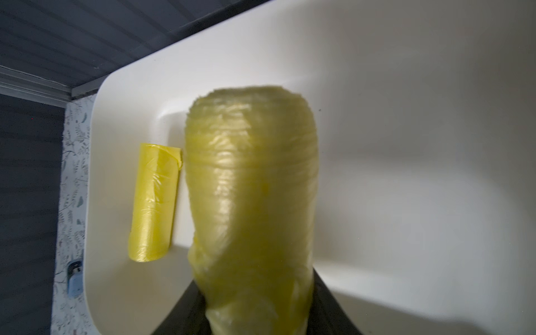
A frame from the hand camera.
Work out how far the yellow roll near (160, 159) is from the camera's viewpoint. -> 210 millimeters
